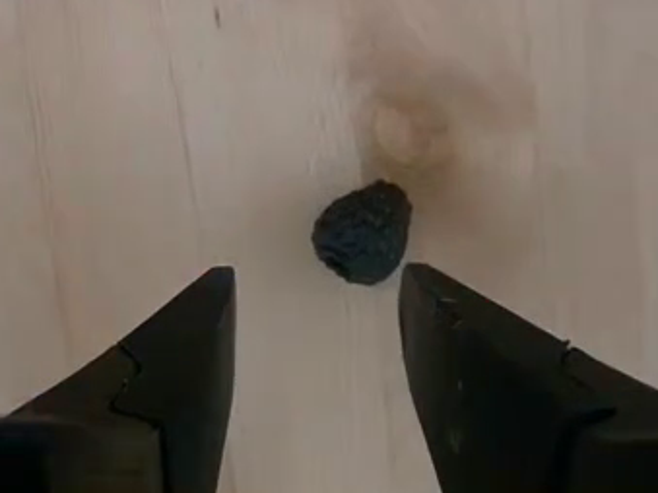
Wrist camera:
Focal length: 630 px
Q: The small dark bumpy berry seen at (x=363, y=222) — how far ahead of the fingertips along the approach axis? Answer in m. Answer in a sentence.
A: In the gripper's forward direction, the gap from the tips to the small dark bumpy berry seen at (x=363, y=222) measures 0.037 m.
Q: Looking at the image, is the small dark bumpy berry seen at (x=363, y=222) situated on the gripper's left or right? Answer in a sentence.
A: Relative to the end effector, the small dark bumpy berry seen at (x=363, y=222) falls on the right.
